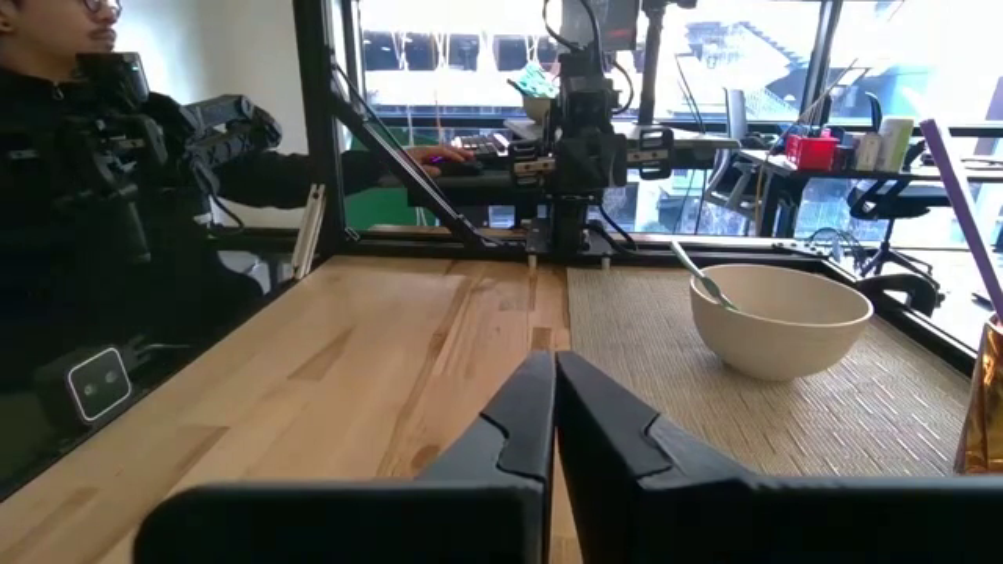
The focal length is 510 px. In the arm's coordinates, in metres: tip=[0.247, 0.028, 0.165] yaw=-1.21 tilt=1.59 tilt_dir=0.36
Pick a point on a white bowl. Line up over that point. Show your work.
White bowl: at (795, 326)
Where the gripper would land: below the picture
Error right in the picture ≈ 0.216 m
Error up in the picture ≈ 0.272 m
Picture right, in the arm's axes = (cos(yaw), sin(yaw)) = (cos(-1.21), sin(-1.21)) = (0.353, -0.936)
Picture up, in the arm's axes = (-sin(yaw), cos(yaw)) = (0.936, 0.353)
Move = error right * picture right + error up * picture up = 0.216 * (0.353, -0.936) + 0.272 * (0.936, 0.353) = (0.331, -0.106) m
Goal = tip + move = (0.247, 0.028) + (0.331, -0.106) = (0.578, -0.078) m
Distance to move = sqrt(0.331^2 + (-0.106)^2) = 0.348 m
Lined up before moving (within 0.02 m)? 0.348 >= 0.02, so no
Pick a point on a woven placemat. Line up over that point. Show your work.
Woven placemat: at (862, 420)
Where the gripper would land: below the picture
Error right in the picture ≈ 0.274 m
Error up in the picture ≈ 0.250 m
Picture right, in the arm's axes = (cos(yaw), sin(yaw)) = (cos(-1.21), sin(-1.21)) = (0.353, -0.936)
Picture up, in the arm's axes = (-sin(yaw), cos(yaw)) = (0.936, 0.353)
Move = error right * picture right + error up * picture up = 0.274 * (0.353, -0.936) + 0.250 * (0.936, 0.353) = (0.331, -0.168) m
Goal = tip + move = (0.247, 0.028) + (0.331, -0.168) = (0.578, -0.140) m
Distance to move = sqrt(0.331^2 + (-0.168)^2) = 0.371 m
Lined up before moving (within 0.02 m)? 0.371 >= 0.02, so no
